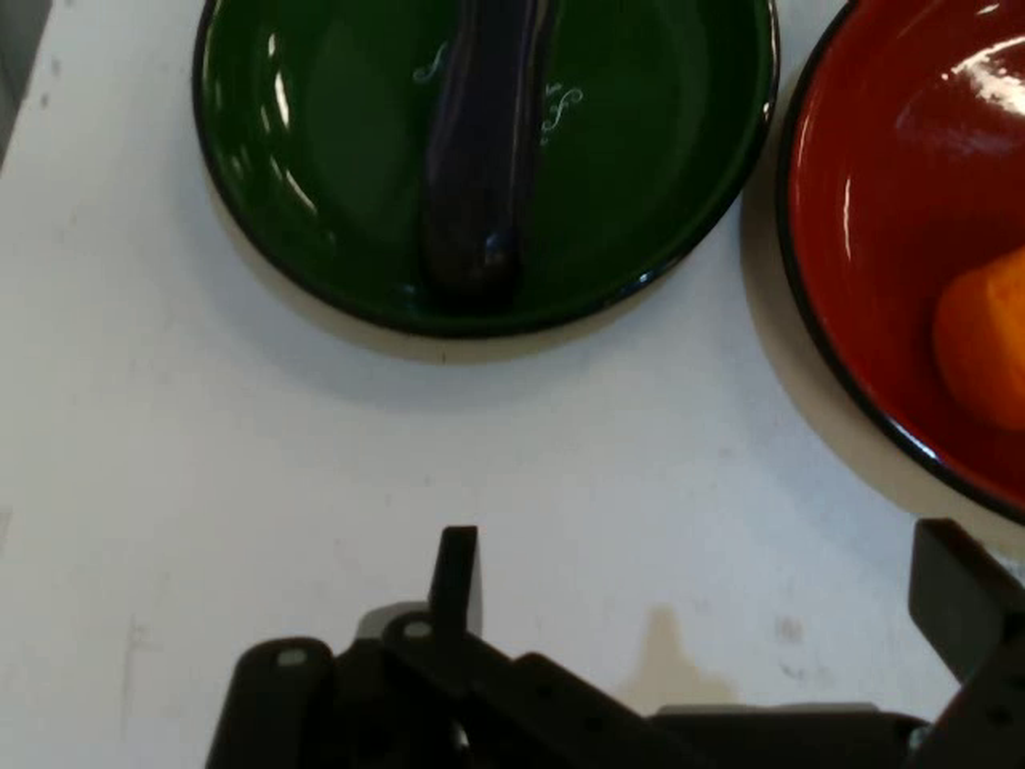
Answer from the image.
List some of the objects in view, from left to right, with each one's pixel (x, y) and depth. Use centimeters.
- green plate: [314, 117]; 40.1 cm
- red bowl: [902, 162]; 37.3 cm
- orange carrot: [979, 324]; 32.3 cm

